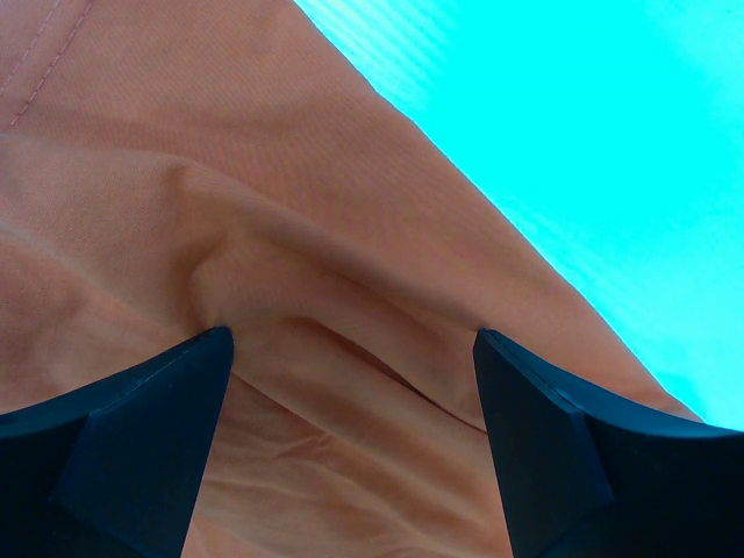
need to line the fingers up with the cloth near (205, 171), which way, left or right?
Should be left.

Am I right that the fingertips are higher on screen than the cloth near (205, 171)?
No.

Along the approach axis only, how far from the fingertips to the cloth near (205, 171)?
Still 0.025 m.

